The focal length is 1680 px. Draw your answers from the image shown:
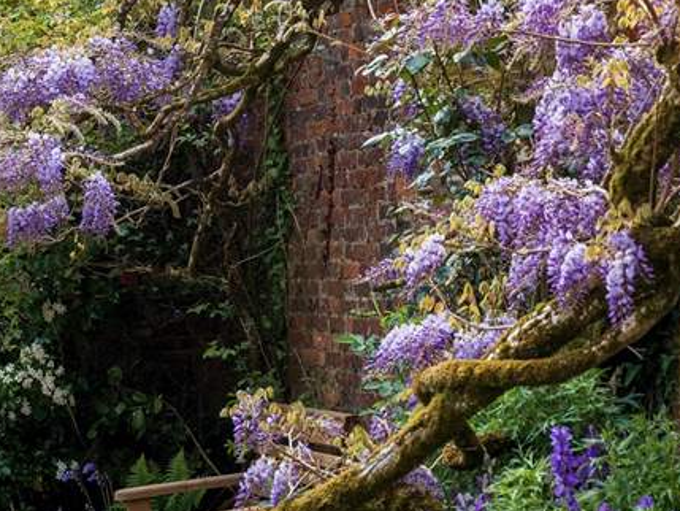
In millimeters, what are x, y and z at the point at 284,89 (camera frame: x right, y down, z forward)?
(-264, -784, 7949)

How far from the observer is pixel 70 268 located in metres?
7.61

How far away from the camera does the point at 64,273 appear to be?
7.62m

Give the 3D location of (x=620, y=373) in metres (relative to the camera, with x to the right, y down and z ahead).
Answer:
(0.88, 0.37, 5.40)

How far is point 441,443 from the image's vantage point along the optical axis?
4808 millimetres

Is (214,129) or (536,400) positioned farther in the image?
(214,129)

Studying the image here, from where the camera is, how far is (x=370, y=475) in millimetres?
4912

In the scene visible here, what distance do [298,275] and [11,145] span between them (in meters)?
1.71

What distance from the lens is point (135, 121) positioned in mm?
7334

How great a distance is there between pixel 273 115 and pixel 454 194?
2.17 metres

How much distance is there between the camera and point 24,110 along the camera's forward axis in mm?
6937

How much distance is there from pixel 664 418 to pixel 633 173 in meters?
0.73

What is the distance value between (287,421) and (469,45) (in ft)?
4.45

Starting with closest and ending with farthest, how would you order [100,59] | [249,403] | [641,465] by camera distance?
1. [641,465]
2. [249,403]
3. [100,59]

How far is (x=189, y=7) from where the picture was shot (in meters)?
7.30

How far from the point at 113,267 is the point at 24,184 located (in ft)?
3.75

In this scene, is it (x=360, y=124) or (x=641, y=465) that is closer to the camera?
(x=641, y=465)

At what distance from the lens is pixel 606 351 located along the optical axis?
465 cm

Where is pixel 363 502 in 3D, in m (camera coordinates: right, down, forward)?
(0.07, 0.72, 4.97)

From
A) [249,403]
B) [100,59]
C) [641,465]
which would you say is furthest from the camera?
[100,59]

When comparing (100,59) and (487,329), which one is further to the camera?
(100,59)

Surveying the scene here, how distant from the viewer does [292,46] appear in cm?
716

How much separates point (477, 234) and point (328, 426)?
3.18ft
